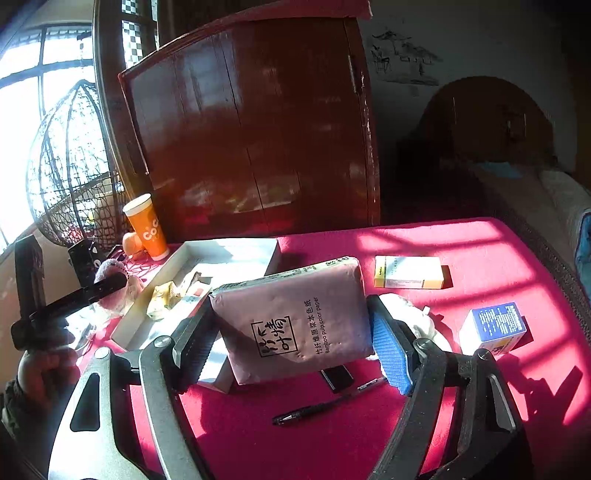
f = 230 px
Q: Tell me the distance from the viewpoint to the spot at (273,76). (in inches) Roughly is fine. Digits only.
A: 13
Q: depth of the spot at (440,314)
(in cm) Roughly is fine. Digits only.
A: 27
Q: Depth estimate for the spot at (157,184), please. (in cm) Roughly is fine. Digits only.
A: 50
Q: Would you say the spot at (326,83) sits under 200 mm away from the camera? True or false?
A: False.
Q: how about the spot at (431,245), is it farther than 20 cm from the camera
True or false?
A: True.
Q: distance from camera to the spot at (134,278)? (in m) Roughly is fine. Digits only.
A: 0.39
